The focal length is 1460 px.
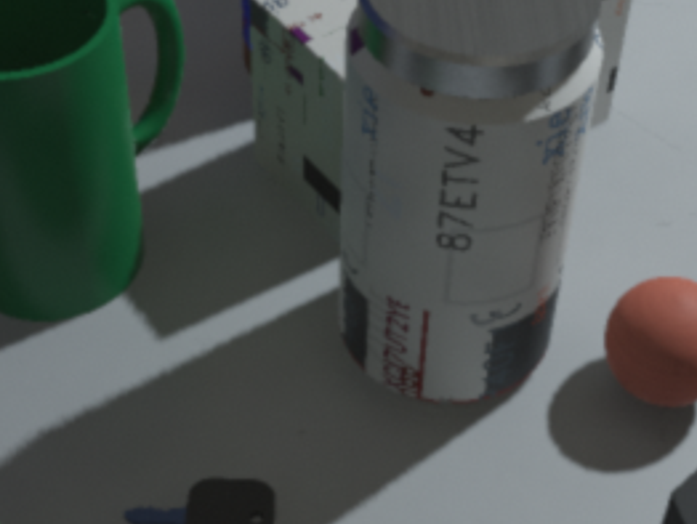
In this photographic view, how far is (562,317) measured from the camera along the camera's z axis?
1.698 feet

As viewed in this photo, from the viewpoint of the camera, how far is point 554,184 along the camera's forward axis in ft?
1.39

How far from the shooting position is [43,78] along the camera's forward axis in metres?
0.43

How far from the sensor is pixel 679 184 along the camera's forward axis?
1.853 ft

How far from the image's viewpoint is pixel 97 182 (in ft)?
1.56

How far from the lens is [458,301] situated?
0.45 metres

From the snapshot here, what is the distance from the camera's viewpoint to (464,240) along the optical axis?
0.43 m
